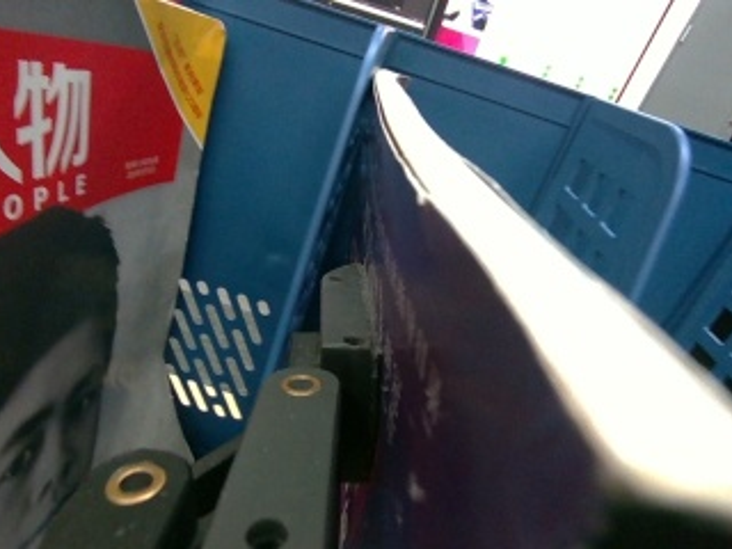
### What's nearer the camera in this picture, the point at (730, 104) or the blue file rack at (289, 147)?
The blue file rack at (289, 147)

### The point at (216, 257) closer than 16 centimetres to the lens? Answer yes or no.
No

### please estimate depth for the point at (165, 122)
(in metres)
Around 0.181 metres

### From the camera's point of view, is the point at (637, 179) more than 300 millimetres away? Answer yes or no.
No

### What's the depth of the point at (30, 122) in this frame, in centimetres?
Around 11.5 centimetres

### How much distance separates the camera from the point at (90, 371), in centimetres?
Around 17.8 centimetres

